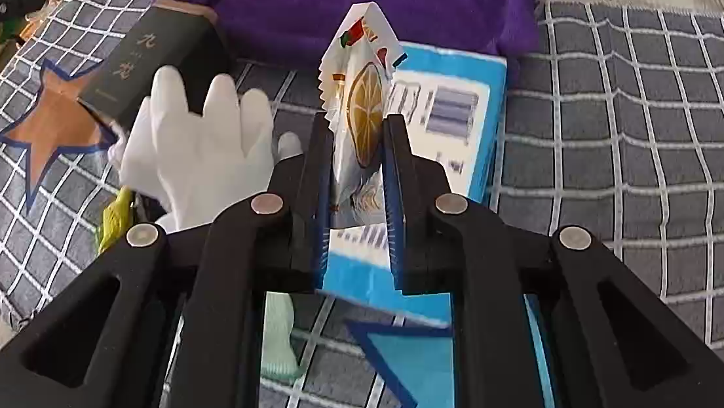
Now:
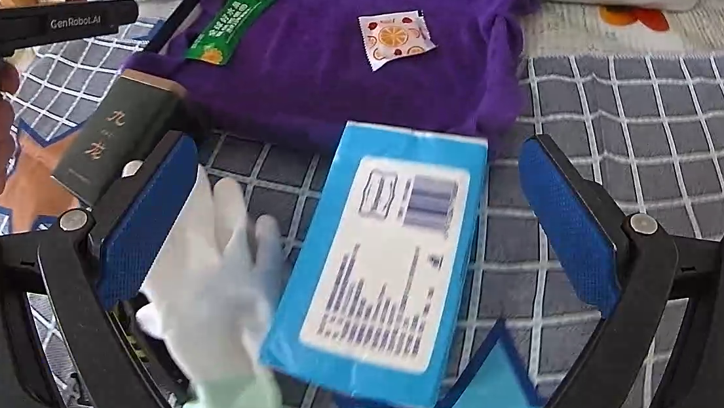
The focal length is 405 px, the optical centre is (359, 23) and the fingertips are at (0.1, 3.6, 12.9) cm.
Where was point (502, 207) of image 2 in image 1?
[519, 134]
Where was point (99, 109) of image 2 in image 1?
[127, 37]
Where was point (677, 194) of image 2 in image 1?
[688, 138]
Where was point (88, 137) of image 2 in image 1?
[117, 59]
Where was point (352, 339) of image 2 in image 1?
[372, 242]
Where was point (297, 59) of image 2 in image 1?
out of view
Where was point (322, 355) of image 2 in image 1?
[341, 261]
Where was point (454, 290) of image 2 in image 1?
[474, 195]
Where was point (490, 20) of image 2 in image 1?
out of view
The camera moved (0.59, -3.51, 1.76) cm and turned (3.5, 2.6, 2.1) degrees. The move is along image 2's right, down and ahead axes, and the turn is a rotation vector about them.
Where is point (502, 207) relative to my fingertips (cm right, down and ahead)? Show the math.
In image 1: (519, 134)
Lens distortion: too large to triangulate
Estimated depth ≈ 24.1 cm
Right of the camera ≈ 9.7 cm
Down from the camera ≈ 12.5 cm
Offset = (right, down, depth) - fingertips = (9.7, 12.5, 24.1) - (0.1, 3.6, 12.9) = (9.6, 8.9, 11.2) cm
Between the fingers? no
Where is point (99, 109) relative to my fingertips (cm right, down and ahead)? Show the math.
In image 1: (127, 37)
Lens distortion: too large to triangulate
Estimated depth ≈ 27.8 cm
Right of the camera ≈ -21.4 cm
Down from the camera ≈ 7.1 cm
Offset = (right, down, depth) - fingertips = (-21.4, 7.1, 27.8) - (0.1, 3.6, 12.9) = (-21.5, 3.5, 14.9) cm
Between the fingers? no
